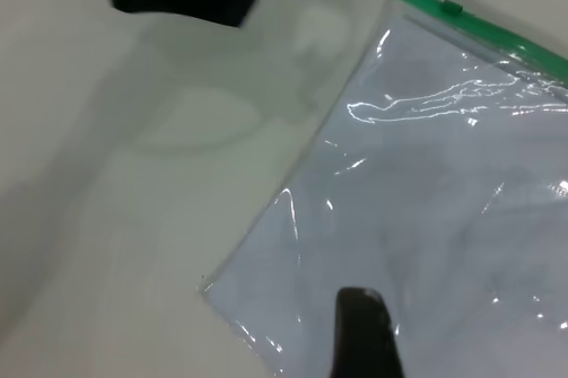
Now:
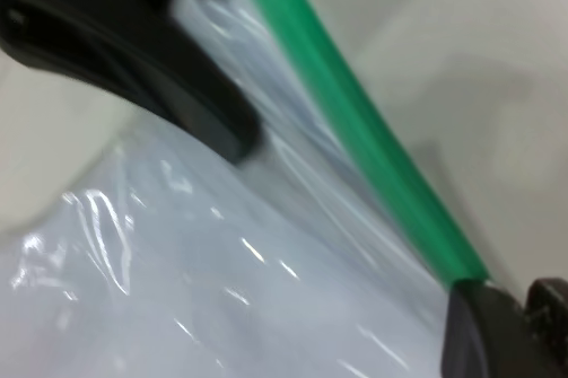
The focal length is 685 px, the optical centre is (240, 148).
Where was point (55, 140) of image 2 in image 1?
[255, 167]
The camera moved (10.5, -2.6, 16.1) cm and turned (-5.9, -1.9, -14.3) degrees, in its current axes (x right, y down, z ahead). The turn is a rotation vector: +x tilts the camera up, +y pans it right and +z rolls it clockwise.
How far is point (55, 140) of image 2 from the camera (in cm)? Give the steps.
In image 1: (255, 167)
Lens distortion: small
Without the rotation = (255, 167) rotated by (5.9, 1.9, 14.3) degrees = (281, 103)
Parallax in x = 281 − 55 = 226 px
Pixels from centre = 281 − 240 = 41 px
Depth = (focal length × move right − pixels from centre × move ahead) ÷ parallax = (685 × 10.5 − 41 × 16.1) ÷ 226 = (7192.5 − 660.1) ÷ 226 = 6532.4 ÷ 226 = 28.9 cm
